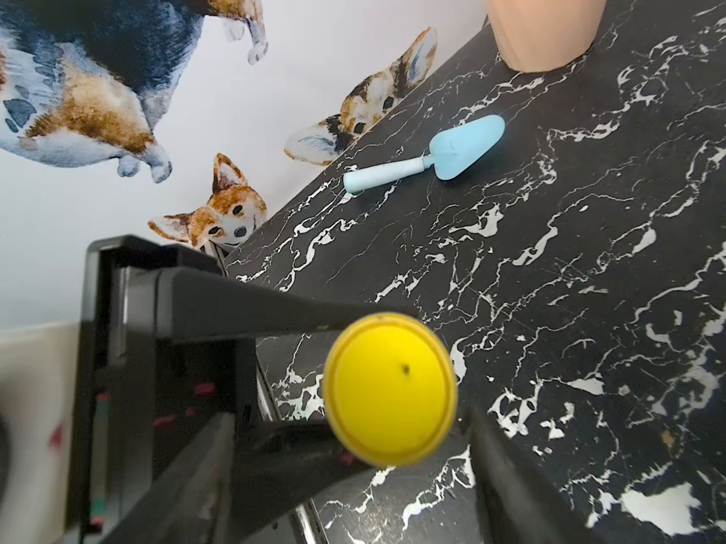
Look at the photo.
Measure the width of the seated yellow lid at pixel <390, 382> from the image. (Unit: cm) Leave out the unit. 3.3
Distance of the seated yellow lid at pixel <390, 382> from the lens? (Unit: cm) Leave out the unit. 9.0
